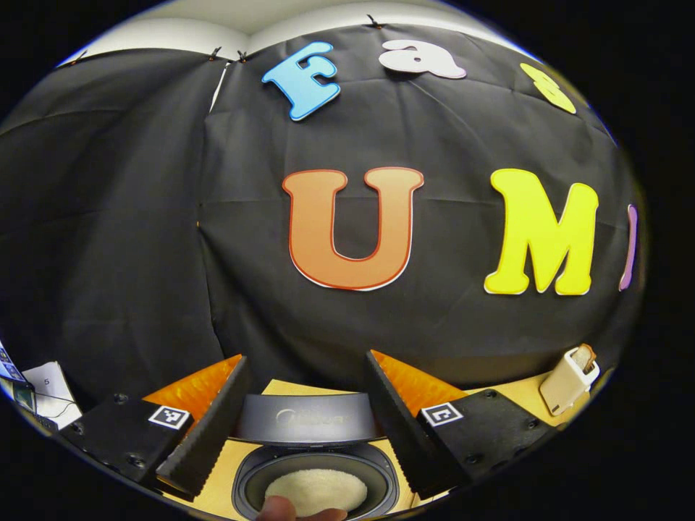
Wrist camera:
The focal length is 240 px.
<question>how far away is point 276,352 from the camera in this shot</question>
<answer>About 23.3 in.</answer>
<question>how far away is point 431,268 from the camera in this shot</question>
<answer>About 17.6 in.</answer>
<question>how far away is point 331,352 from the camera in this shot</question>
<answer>About 20.7 in.</answer>
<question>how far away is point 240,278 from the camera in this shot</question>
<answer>About 21.8 in.</answer>
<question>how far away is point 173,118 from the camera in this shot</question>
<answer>About 15.9 in.</answer>
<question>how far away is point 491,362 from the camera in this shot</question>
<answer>About 17.0 in.</answer>
